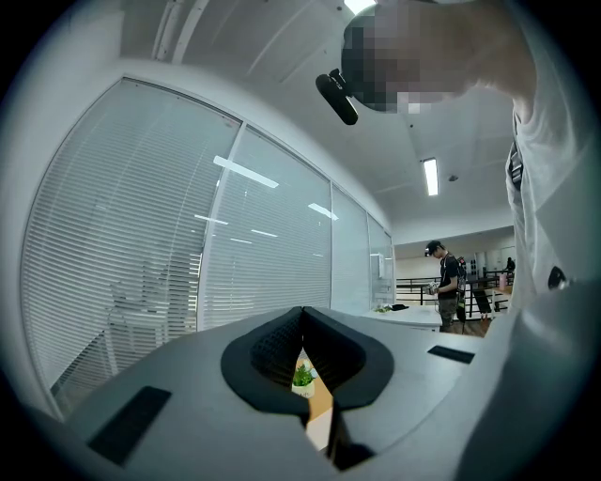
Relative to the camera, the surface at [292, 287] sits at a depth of 3.4 feet.
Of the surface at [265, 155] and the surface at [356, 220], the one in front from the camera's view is the surface at [265, 155].
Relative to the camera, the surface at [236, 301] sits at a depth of 2.4 feet.
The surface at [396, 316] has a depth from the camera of 5.0 feet.
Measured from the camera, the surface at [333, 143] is 6.8 feet away.
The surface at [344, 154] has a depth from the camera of 7.5 feet.
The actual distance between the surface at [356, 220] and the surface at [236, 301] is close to 6.3 feet.
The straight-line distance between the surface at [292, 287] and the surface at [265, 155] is 3.5 feet.
